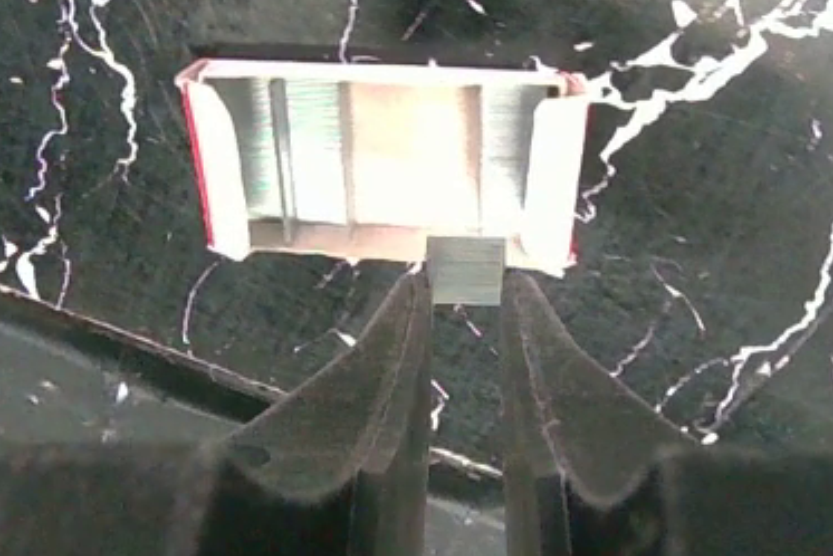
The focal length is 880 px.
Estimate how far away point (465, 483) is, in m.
0.231
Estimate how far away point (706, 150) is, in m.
0.171
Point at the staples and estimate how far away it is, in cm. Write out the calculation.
Position in the image: (472, 264)
Edges: (427, 272), (503, 272)
Span in pixels = 503 - 427 = 76 px
Real span ≈ 1.3 cm
Distance from the camera = focal length * real span / span in pixels = 880 * 1.3 / 76 = 15.1 cm
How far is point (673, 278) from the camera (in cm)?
18.8
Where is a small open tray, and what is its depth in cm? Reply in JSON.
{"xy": [242, 173], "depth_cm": 17.1}
